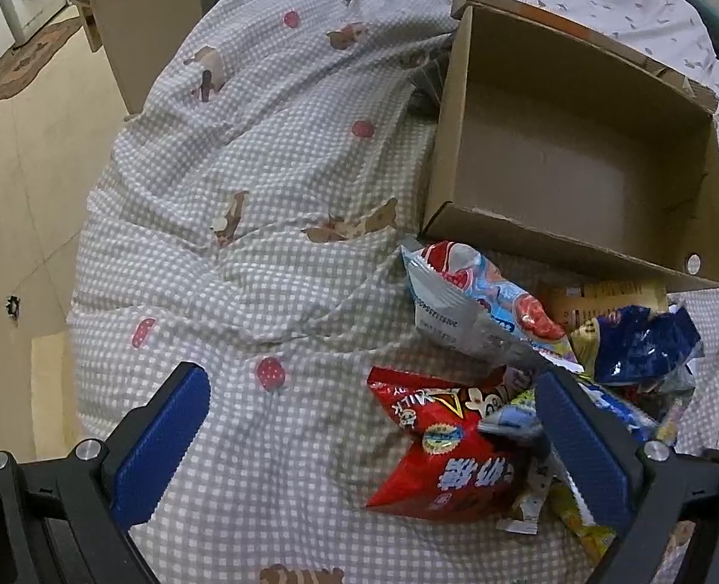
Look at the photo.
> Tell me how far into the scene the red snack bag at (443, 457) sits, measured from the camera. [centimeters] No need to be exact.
The camera is 18 centimeters from the red snack bag at (443, 457).
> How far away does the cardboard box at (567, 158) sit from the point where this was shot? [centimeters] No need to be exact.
Roughly 33 centimeters from the viewpoint.
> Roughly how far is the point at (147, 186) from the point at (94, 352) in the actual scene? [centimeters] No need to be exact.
Estimated: 16 centimeters.
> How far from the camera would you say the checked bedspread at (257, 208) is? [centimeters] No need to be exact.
It's roughly 30 centimeters from the lens.
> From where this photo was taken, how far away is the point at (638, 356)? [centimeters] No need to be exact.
Looks like 19 centimeters.
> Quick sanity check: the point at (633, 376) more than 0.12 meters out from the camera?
Yes.
